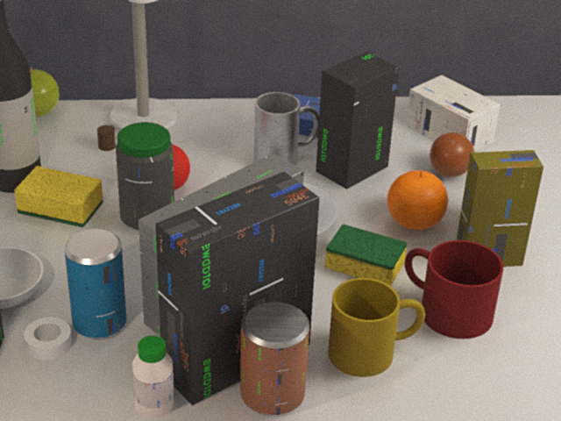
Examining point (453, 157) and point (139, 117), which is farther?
point (139, 117)

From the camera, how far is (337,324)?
122.2 centimetres

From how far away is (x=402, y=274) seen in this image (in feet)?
4.613

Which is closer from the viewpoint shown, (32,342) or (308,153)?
(32,342)

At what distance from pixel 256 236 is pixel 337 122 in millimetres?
434

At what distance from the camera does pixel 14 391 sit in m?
1.209

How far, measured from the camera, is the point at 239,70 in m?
2.070

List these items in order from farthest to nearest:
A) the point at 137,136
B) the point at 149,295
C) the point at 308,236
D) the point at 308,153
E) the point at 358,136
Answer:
the point at 308,153 > the point at 358,136 > the point at 137,136 > the point at 149,295 > the point at 308,236

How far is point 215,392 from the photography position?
3.984ft

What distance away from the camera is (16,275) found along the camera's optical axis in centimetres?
136.6

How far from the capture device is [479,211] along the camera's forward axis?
4.476 ft

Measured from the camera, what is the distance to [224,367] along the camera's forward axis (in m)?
1.203

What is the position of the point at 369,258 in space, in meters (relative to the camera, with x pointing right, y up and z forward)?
(0.115, -0.062, 1.374)

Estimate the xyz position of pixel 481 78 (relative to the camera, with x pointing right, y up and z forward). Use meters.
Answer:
(0.401, 0.263, 2.123)

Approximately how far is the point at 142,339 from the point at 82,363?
5.17 inches

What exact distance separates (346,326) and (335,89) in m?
0.414

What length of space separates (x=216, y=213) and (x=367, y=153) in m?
0.479
